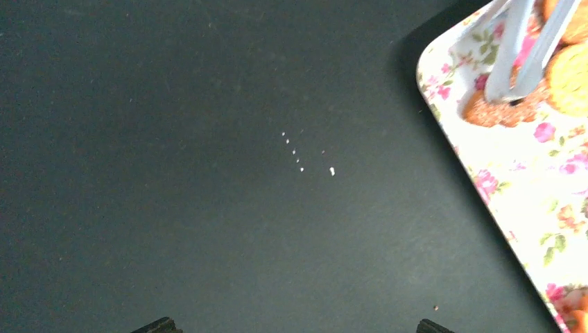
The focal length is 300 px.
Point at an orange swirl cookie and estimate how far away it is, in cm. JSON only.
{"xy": [566, 75], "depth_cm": 19.4}
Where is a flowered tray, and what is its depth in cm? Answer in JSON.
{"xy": [523, 161], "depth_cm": 20.5}
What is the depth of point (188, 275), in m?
0.206
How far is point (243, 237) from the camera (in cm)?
20.5
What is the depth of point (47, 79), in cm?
19.3
